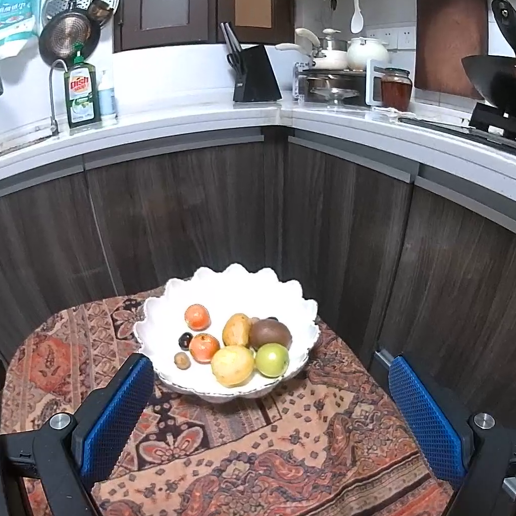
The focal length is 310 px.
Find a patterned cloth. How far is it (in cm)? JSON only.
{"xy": [307, 478], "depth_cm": 30.8}
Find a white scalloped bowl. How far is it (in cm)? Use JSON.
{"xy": [231, 292], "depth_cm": 57.1}
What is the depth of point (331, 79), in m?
1.000
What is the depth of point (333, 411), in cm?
37.4
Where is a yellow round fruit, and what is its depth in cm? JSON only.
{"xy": [234, 362], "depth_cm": 40.7}
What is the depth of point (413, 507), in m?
0.255
